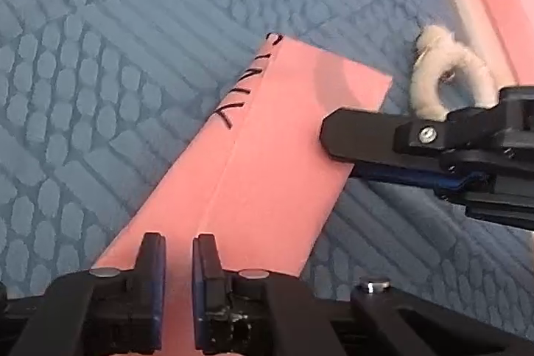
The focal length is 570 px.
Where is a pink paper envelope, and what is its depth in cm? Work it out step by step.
Location: (255, 179)
Edge pixels: (157, 185), (300, 271)
Size in the image = sqrt((300 - 157)**2 + (271 - 185)**2) = 167 px
Real size ~ 5.6 cm
Depth = focal length * real size / size in the image = 570 * 5.6 / 167 = 19.1 cm
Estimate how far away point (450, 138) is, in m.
0.164
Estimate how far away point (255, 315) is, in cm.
10.0
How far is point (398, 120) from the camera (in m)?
0.189
